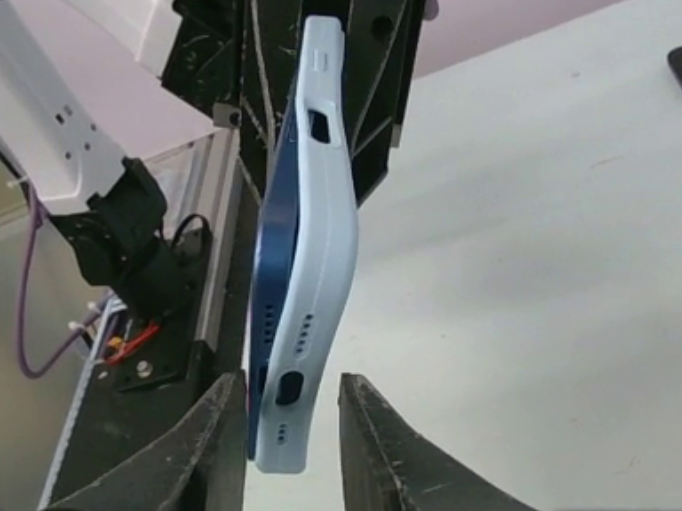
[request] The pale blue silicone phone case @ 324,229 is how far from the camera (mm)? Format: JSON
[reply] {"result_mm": 132}
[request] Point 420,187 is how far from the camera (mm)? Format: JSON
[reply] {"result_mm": 641}
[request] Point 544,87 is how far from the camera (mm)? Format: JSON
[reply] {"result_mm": 677}
